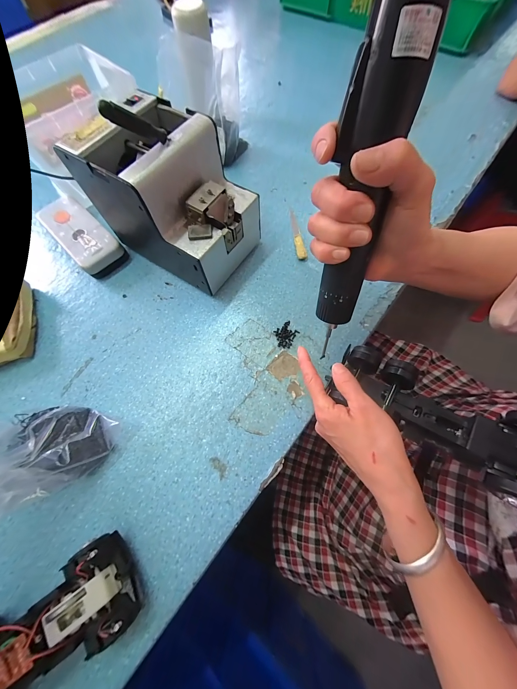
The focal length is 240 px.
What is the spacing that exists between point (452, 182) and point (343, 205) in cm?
42.0

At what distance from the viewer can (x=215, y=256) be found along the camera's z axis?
301 mm

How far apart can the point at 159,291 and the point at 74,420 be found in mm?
195

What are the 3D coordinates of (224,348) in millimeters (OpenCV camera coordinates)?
(-45, 5, 319)

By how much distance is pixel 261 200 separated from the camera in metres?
0.42

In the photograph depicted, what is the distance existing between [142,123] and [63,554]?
1.385 feet

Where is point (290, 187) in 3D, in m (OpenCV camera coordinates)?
(0.056, -0.276, 0.422)

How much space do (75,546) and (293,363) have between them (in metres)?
0.30

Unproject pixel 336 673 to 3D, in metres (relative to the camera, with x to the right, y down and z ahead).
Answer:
(0.185, 0.785, 0.571)

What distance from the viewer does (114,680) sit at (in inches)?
8.08

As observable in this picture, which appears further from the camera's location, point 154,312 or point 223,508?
point 154,312

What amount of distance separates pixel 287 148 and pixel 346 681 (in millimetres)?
1193

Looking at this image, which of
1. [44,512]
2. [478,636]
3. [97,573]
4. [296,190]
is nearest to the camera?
[478,636]

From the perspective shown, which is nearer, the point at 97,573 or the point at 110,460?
the point at 97,573

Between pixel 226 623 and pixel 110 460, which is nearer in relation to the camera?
pixel 110 460

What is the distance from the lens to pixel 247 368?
30.9 cm

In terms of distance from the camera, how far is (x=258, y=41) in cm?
61.4

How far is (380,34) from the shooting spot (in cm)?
12.2

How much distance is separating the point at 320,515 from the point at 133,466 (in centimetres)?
31.0

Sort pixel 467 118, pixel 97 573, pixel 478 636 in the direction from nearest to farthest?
pixel 478 636 < pixel 97 573 < pixel 467 118

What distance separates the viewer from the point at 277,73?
0.55 metres

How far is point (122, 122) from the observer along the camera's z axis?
0.21 meters

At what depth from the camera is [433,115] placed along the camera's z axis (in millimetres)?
473
